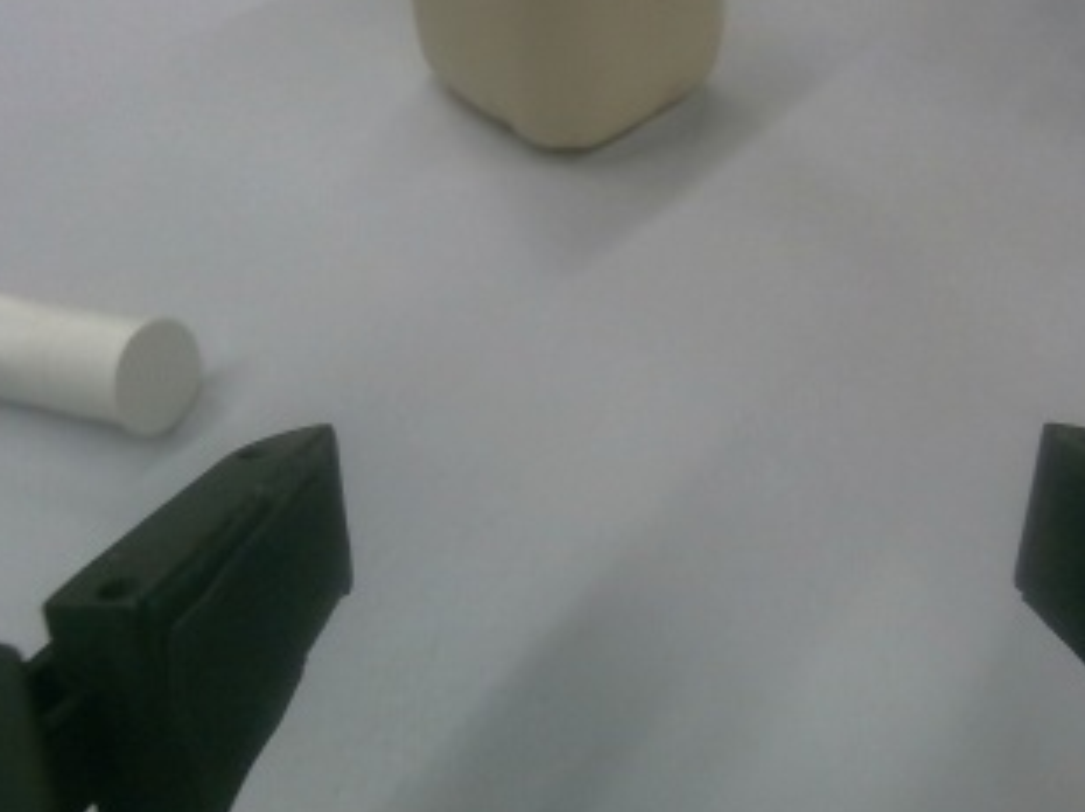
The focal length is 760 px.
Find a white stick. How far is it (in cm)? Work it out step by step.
Pixel: (33, 348)
Opposite edges: (20, 402), (36, 302)
Apparent size = √((36 − 20)² + (402 − 302)²) = 101 px
Real size ≈ 2.3 cm
Depth = focal length × real size ÷ apparent size = 760 × 2.3 ÷ 101 = 17.3 cm
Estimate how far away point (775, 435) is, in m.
0.179
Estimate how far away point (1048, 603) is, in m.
0.087
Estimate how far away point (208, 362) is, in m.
0.187
